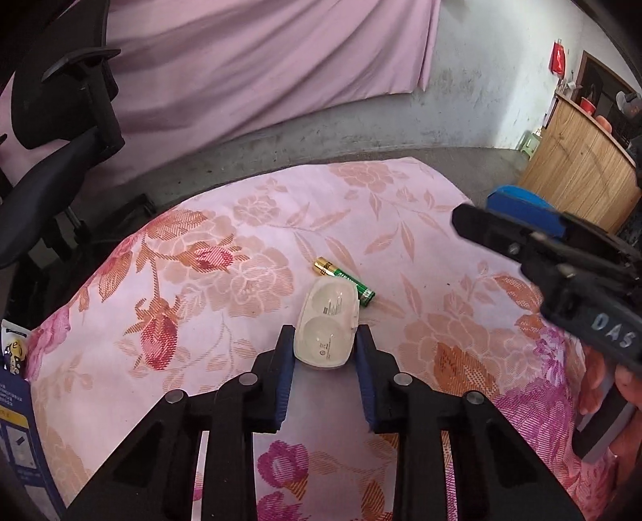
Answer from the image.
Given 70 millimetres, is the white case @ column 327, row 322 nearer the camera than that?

no

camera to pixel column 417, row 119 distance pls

109.5 centimetres

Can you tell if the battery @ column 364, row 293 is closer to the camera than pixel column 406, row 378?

no

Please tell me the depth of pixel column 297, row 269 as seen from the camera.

15.1 centimetres

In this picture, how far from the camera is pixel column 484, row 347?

11.6 centimetres

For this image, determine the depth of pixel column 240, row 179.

97.5 centimetres

